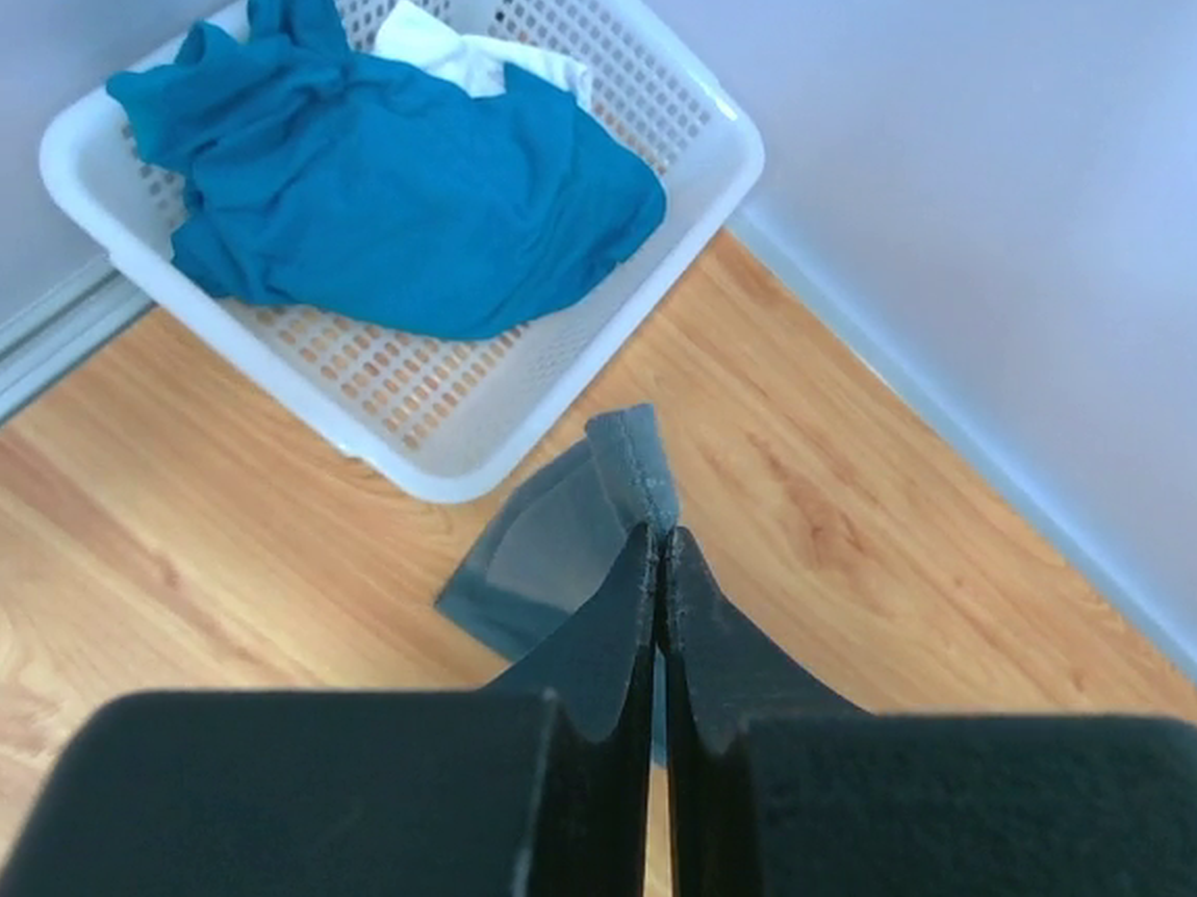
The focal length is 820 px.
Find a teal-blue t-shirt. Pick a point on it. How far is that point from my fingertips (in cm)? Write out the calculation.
Where the fingertips would meet: at (661, 555), depth ≈ 14.9 cm
Teal-blue t-shirt: at (384, 177), depth ≈ 47.8 cm
Ahead = object depth - fingertip depth = 47.8 - 14.9 = 32.9 cm
Right of the fingertips ≈ -16.7 cm
Down from the fingertips ≈ -17.7 cm
Straight-line distance = √(ahead² + right² + down²) = √(32.9² + (-16.7)² + (-17.7)²) = 40.9 cm
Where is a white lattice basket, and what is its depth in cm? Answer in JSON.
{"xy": [467, 406], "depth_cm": 52.0}
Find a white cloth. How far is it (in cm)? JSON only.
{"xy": [456, 53], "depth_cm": 54.1}
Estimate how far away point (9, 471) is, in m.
0.415
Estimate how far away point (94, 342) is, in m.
0.456
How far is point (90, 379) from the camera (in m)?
0.441
